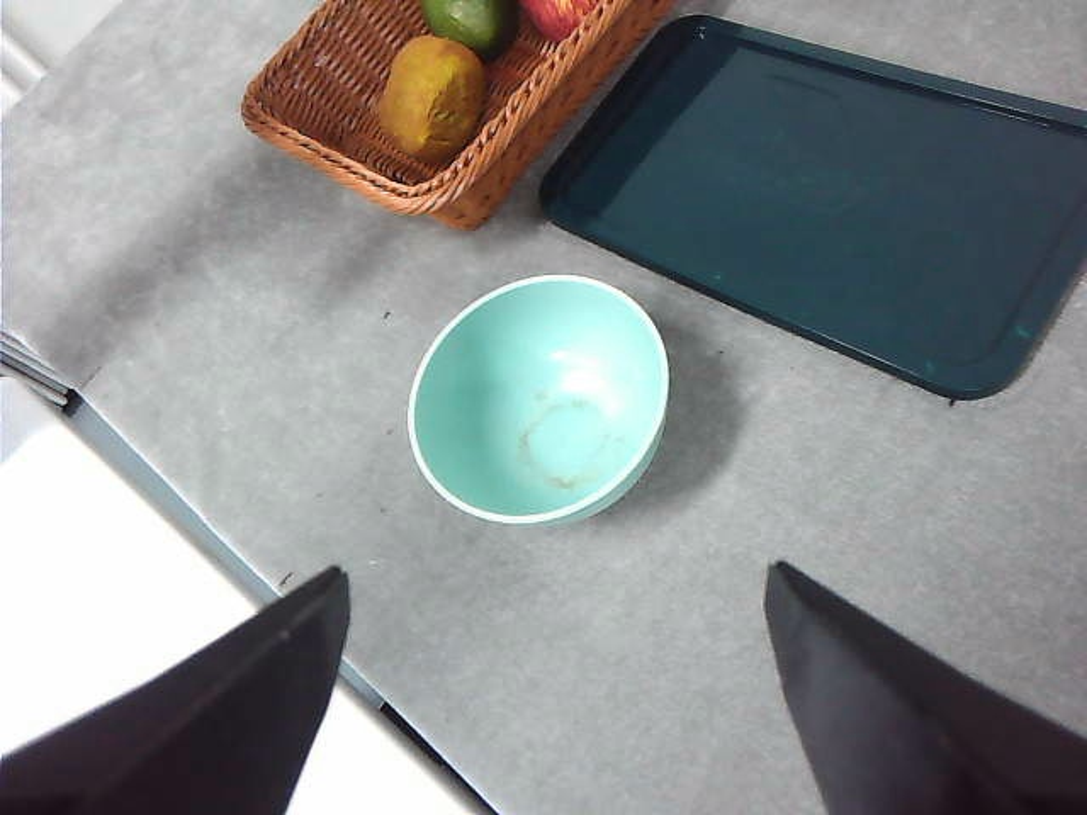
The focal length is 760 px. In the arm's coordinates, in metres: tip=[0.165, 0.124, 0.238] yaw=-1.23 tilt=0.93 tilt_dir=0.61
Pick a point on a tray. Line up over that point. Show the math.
Tray: at (816, 194)
Going straight down, the gripper lands at: (733, 740)
Gap right in the picture ≈ 0.069 m
Gap up in the picture ≈ 0.256 m
Picture right, in the arm's axes = (cos(yaw), sin(yaw)) = (cos(-1.23), sin(-1.23)) = (0.334, -0.942)
Picture up, in the arm's axes = (-sin(yaw), cos(yaw)) = (0.942, 0.334)
Move = gap right × picture right + gap up × picture up = 0.069 × (0.334, -0.942) + 0.256 × (0.942, 0.334) = (0.264, 0.021) m
Target = tip + move = (0.165, 0.124) + (0.264, 0.021) = (0.429, 0.145) m
Distance to move = √(0.264² + 0.021²) = 0.265 m
Already lined up (within 0.02 m)? 0.265 ≥ 0.02, so no
